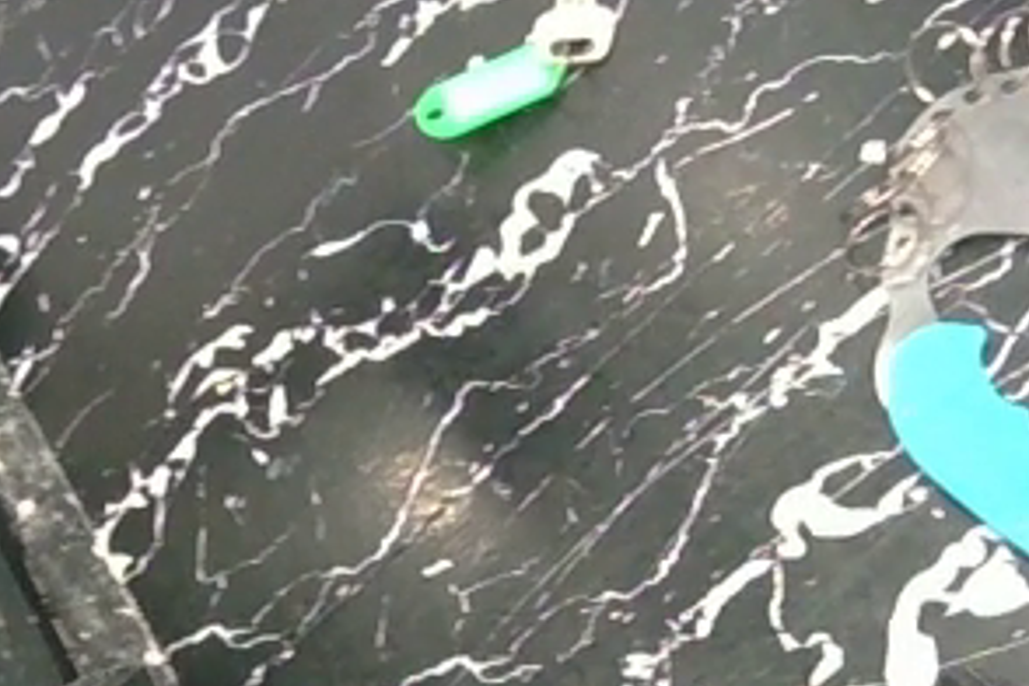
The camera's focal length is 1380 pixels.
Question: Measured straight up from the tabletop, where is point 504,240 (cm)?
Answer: 0.0

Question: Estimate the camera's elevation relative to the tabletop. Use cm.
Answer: 33.5

